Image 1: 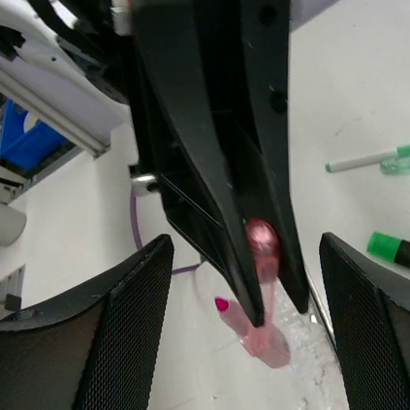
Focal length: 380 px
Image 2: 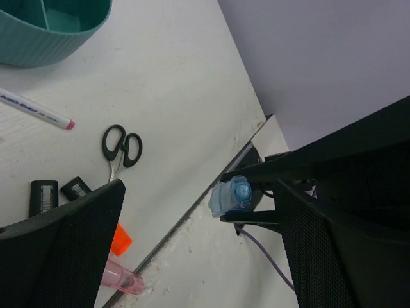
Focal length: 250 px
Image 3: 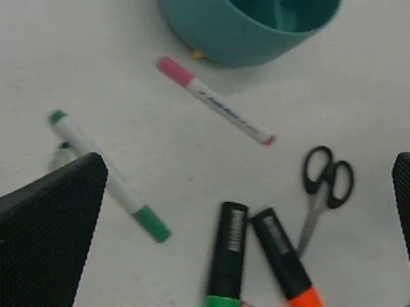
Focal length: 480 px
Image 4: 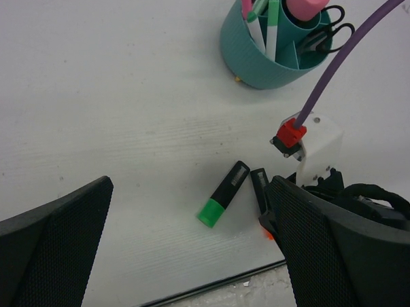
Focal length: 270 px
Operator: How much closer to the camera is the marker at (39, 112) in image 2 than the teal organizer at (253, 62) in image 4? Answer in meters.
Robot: 0.089m.
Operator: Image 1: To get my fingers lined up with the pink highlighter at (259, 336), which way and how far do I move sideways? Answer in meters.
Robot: 0.006m to the right.
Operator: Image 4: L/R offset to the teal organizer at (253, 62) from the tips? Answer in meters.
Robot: 0.078m to the right.
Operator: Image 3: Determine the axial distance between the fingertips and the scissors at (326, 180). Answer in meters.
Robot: Approx. 0.172m.
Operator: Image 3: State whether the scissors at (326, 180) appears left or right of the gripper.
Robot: Right.
